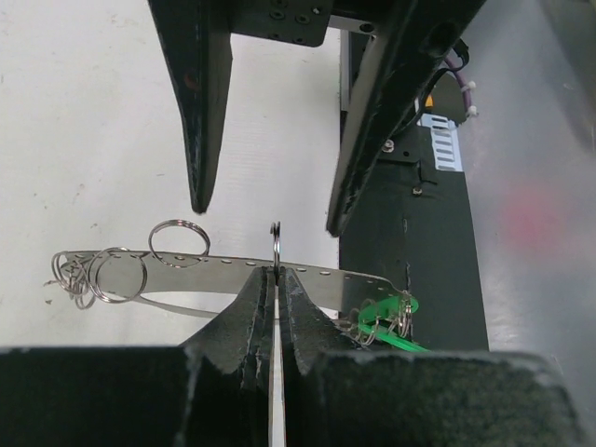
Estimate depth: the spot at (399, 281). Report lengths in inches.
14.0in

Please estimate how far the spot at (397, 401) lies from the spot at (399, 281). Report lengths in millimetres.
336mm

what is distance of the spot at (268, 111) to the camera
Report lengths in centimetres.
41.6cm

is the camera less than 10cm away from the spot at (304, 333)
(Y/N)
Y

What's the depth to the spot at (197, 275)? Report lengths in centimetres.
17.6cm

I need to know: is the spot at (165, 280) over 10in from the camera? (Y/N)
N

